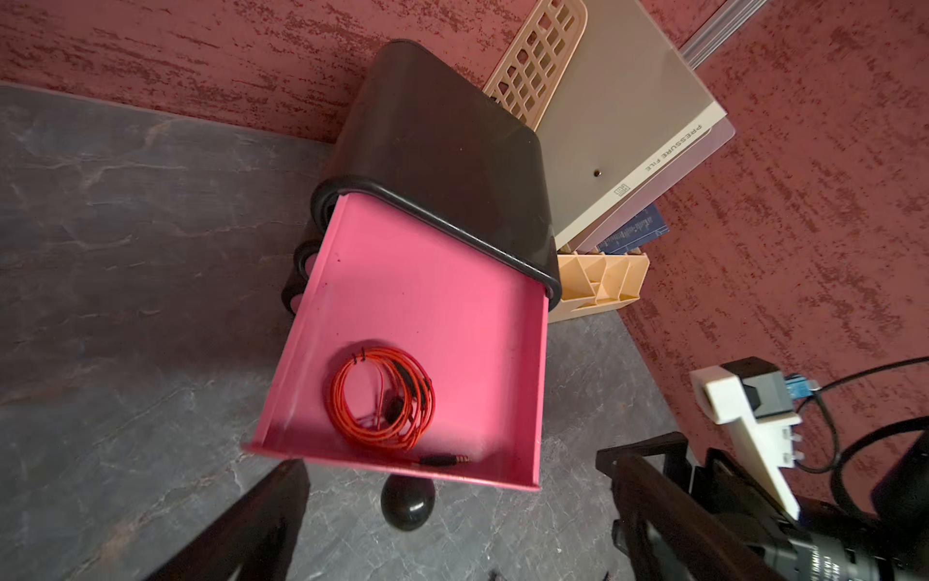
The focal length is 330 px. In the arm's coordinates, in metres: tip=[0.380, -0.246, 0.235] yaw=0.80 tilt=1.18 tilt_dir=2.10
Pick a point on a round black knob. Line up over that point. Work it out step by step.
Round black knob: pixel (407, 503)
Going straight down, the gripper lands at: (301, 515)
Error right in the image ≈ 0.029 m
Error up in the image ≈ 0.000 m
Image right, in the arm's axes = (cos(yaw), sin(yaw)) = (cos(0.80), sin(0.80)) = (0.697, 0.717)
Image up, in the arm's axes = (-sin(yaw), cos(yaw)) = (-0.717, 0.697)
Move = error right * image right + error up * image up = 0.029 * (0.697, 0.717) + 0.000 * (-0.717, 0.697) = (0.020, 0.021) m
Goal = tip + move = (0.380, -0.246) + (0.020, 0.021) = (0.400, -0.225) m
Length of the move = sqrt(0.020^2 + 0.021^2) = 0.029 m
Lined up before moving (within 0.02 m)? 0.029 >= 0.02, so no
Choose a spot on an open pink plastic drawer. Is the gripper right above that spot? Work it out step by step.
Open pink plastic drawer: pixel (442, 282)
Going straight down, the gripper lands at: (301, 515)
Error right in the image ≈ 0.041 m
Error up in the image ≈ 0.137 m
Image right, in the arm's axes = (cos(yaw), sin(yaw)) = (cos(0.80), sin(0.80)) = (0.697, 0.717)
Image up, in the arm's axes = (-sin(yaw), cos(yaw)) = (-0.717, 0.697)
Move = error right * image right + error up * image up = 0.041 * (0.697, 0.717) + 0.137 * (-0.717, 0.697) = (-0.070, 0.125) m
Goal = tip + move = (0.380, -0.246) + (-0.070, 0.125) = (0.310, -0.121) m
Length of the move = sqrt((-0.070)^2 + 0.125^2) = 0.143 m
Lined up (within 0.02 m)? 0.143 >= 0.02, so no
